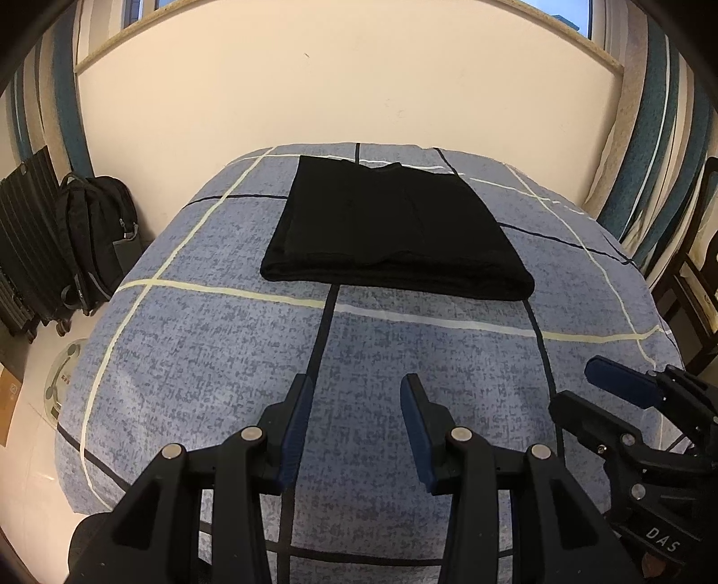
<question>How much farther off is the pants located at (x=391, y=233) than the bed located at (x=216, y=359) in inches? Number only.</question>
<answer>2.1</answer>
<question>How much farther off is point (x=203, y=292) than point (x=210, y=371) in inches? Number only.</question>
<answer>1.6</answer>
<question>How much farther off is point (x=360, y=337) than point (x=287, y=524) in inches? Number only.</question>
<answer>2.9</answer>
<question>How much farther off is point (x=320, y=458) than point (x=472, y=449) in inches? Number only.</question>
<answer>2.1</answer>
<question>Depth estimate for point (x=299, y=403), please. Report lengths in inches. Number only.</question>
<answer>3.7</answer>
